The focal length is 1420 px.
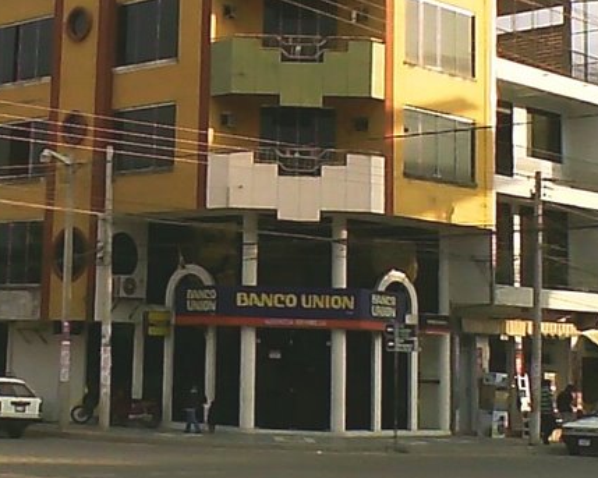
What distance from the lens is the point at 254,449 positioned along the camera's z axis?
122ft

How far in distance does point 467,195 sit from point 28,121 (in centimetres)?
1451

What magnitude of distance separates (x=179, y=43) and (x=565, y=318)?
57.7 ft

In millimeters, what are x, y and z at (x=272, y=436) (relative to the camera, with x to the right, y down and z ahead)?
(-778, 5574, 40811)

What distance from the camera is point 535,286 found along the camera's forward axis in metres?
42.8

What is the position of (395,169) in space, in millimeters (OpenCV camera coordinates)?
(2815, -2066, 42173)

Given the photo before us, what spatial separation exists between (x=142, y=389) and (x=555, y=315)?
14.8 meters

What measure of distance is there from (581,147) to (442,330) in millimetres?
10463

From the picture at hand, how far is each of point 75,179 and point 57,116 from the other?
7.76 ft

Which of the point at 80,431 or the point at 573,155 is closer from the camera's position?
the point at 80,431

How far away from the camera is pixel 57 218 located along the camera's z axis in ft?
149

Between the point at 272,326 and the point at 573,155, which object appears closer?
the point at 272,326

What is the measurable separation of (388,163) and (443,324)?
656cm

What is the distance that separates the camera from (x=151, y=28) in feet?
143

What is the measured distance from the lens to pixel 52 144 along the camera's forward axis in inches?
1783

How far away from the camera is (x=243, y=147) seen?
42429mm

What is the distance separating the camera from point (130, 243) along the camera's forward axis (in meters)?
45.0

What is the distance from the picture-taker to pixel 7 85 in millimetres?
47582

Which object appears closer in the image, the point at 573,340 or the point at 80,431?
the point at 80,431

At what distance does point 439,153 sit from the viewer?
43.8 metres

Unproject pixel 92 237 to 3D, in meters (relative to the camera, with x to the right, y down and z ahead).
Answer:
(-6.51, -0.03, 44.60)
